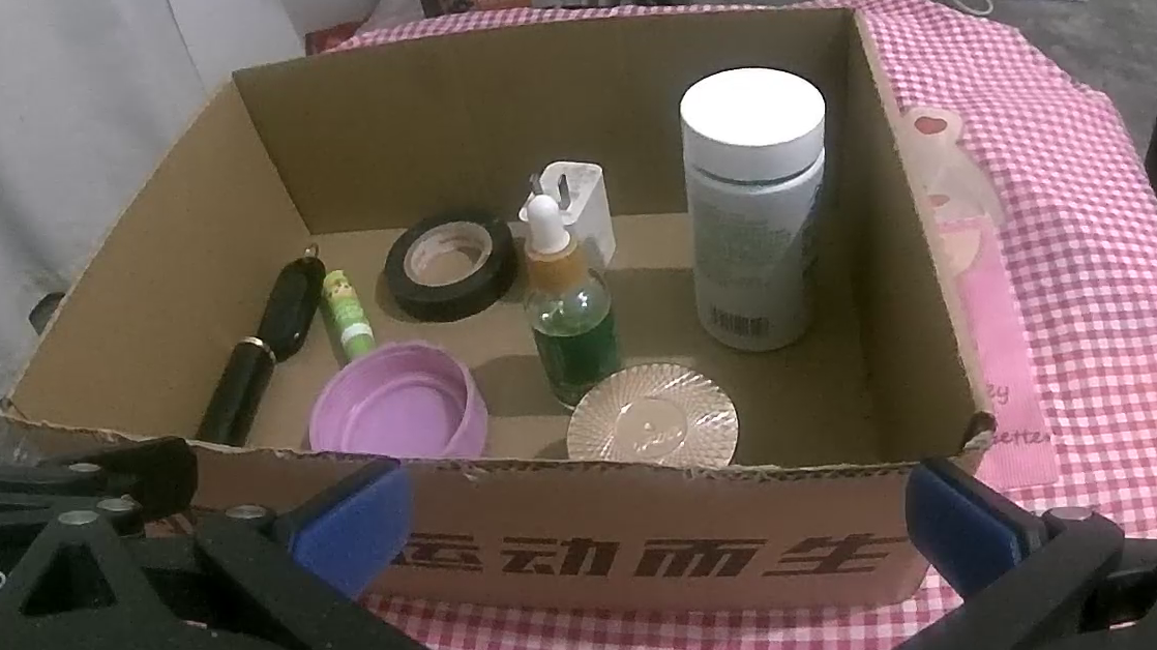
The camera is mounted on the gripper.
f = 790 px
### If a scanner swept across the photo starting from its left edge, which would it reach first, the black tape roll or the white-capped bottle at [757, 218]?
the black tape roll

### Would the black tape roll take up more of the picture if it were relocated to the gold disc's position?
yes

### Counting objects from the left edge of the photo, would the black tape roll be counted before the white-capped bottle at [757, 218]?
yes

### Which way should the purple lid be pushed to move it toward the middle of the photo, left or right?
right

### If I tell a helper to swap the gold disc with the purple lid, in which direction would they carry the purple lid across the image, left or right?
right

